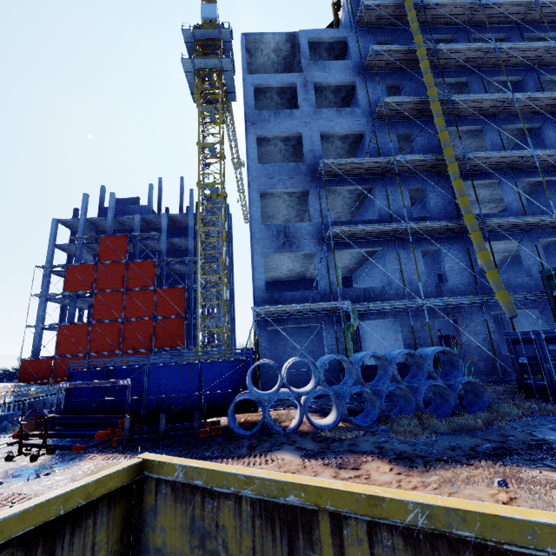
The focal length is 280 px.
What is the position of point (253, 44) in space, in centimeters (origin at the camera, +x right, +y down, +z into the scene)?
(-181, -1703, 2030)

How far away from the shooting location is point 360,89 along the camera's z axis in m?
18.6

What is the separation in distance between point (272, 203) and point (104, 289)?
29487 millimetres

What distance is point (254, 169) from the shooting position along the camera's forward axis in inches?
659

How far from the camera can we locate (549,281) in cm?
1240

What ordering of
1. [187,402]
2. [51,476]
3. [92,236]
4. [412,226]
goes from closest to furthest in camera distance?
[51,476] < [187,402] < [412,226] < [92,236]

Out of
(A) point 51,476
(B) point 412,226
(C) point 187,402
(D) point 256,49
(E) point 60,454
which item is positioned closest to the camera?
(A) point 51,476

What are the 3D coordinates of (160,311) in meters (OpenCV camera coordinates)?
(-15.35, 4.36, 36.25)

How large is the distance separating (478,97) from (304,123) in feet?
33.7

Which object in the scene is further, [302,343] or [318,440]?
[302,343]

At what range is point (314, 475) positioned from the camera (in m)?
6.01

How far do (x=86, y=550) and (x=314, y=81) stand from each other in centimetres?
2281

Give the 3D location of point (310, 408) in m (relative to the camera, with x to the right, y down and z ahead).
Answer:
(1.32, 5.32, 11.30)

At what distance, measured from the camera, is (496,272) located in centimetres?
1223

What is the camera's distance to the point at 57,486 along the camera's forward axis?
613cm

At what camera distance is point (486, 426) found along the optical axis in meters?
7.98

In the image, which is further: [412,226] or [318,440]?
[412,226]

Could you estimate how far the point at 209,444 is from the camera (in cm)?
836

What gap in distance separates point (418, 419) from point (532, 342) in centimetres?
581

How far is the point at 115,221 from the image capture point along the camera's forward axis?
141 feet

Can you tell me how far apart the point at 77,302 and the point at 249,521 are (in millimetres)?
49147

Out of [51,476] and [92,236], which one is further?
[92,236]

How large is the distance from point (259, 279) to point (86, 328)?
31645 millimetres
